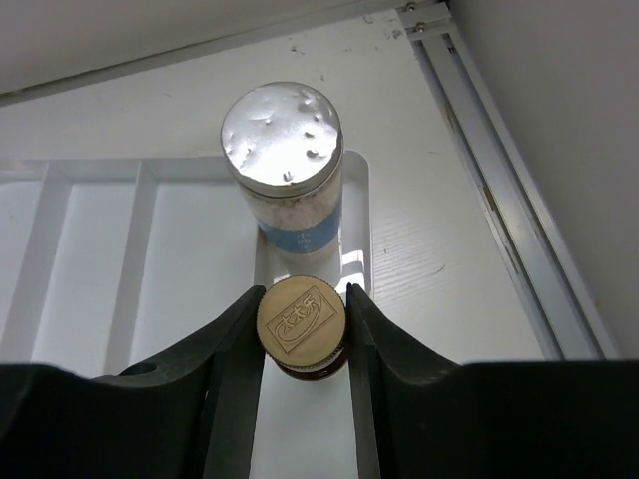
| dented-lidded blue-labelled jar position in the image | (x=293, y=190) |
